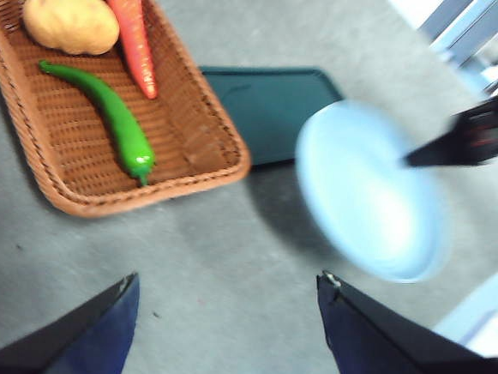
> What's the remaining forward stroke to the wicker basket at (x=207, y=154)? Use a full sentence.
For the fingertips to be even with the wicker basket at (x=207, y=154), the arm must advance 0.287 m.
> Operator question: is the carrot at (x=134, y=44) to the gripper's left in this view?
Yep.
> find the forward offset of the yellow-orange fruit at (x=70, y=24) from the fingertips along the gripper's pointing direction
Use a full sentence.
Measured along the approach axis, the fingertips are short of the yellow-orange fruit at (x=70, y=24) by 0.312 m.
> Please say if the yellow-orange fruit at (x=70, y=24) is on the left or right of the tool. Use a full sentence.
The lateral correction needed for the yellow-orange fruit at (x=70, y=24) is to the left.
> What's the horizontal offset of the wicker basket at (x=207, y=154) from the tool tip in this view? Use a full sentence.
To line the gripper up with the wicker basket at (x=207, y=154), it needs to move 0.023 m to the left.
> Up-down offset from the TCP line to the yellow-orange fruit at (x=70, y=24), per the wrist camera? Use a full sentence.
In the gripper's frame, the yellow-orange fruit at (x=70, y=24) sits relative to its pointing line, up or down, at 0.105 m up.
